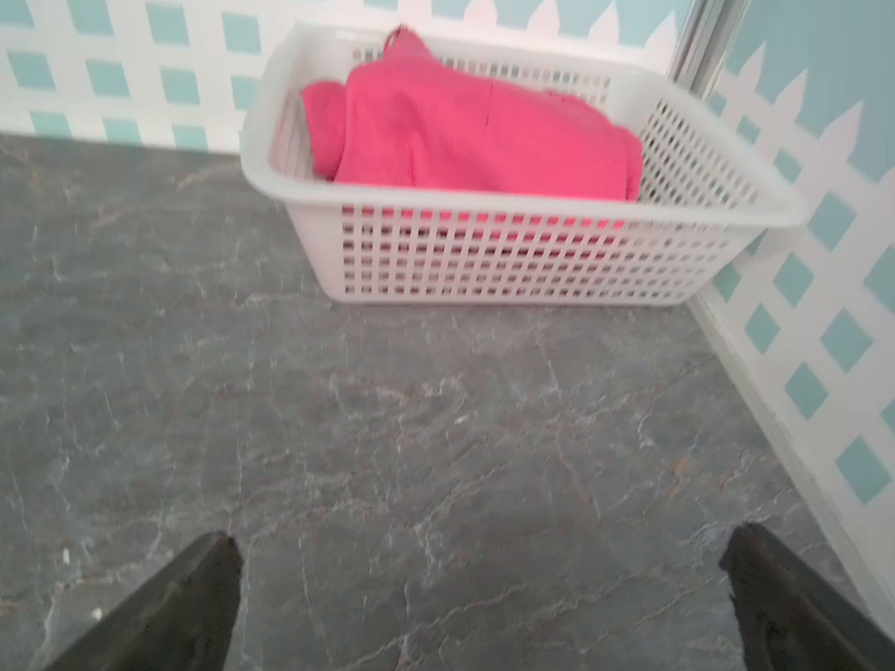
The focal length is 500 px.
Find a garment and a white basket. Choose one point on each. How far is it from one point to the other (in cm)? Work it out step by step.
Garment: at (421, 124), depth ≈ 36.7 cm
White basket: at (396, 244), depth ≈ 30.3 cm
Difference across the image ≈ 8.9 cm
Depth difference = 36.7 - 30.3 = 6.4 cm
Distance = √(difference across the image² + depth difference²) = √(8.9² + 6.4²) = 11.0 cm
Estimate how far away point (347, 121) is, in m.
0.36
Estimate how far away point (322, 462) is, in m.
0.27
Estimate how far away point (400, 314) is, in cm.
35.9
